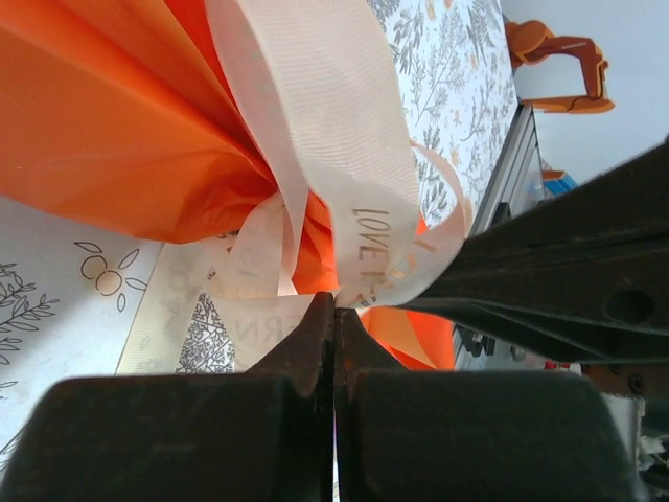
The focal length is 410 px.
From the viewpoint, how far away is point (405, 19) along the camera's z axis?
315mm

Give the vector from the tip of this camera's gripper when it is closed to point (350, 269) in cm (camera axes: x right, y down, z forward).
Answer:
(0.5, -1.3, -2.0)

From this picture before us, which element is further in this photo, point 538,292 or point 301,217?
point 301,217

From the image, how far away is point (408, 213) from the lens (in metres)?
0.11

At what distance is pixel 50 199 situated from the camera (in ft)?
0.41

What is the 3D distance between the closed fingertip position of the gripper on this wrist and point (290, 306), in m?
0.02

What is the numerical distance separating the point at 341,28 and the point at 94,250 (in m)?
0.12

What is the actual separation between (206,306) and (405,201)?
116 mm

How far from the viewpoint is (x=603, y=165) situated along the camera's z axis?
65.6 cm

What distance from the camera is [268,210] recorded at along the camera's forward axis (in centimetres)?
15.2

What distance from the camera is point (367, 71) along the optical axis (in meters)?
0.09

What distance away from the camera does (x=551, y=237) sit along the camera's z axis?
104 mm

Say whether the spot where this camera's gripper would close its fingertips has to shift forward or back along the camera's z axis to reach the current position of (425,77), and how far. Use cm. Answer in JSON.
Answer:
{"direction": "forward", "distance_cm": 19.8}

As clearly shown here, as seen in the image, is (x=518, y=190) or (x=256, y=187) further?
(x=518, y=190)

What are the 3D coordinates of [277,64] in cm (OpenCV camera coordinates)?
(-1.1, -3.9, 8.4)

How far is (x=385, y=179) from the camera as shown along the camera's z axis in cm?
10.2

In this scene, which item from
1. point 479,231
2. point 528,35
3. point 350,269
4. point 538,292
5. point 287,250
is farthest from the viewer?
point 528,35

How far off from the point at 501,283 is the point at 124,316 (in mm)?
135

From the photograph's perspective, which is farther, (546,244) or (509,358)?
(509,358)

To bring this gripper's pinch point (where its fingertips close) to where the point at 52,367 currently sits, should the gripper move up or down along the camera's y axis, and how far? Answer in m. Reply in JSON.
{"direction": "down", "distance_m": 0.021}

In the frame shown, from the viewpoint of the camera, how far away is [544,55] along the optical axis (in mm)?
579

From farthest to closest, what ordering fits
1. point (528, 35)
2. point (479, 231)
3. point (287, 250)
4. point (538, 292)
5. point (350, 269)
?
1. point (528, 35)
2. point (479, 231)
3. point (287, 250)
4. point (350, 269)
5. point (538, 292)

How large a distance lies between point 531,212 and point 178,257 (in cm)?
13.6

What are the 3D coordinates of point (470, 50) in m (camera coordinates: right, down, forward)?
(0.147, -0.210, 0.425)

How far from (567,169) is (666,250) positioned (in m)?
0.70

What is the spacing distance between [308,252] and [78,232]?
3.26 inches

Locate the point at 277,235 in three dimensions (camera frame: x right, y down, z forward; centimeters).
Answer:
(-1.9, -0.6, 14.9)
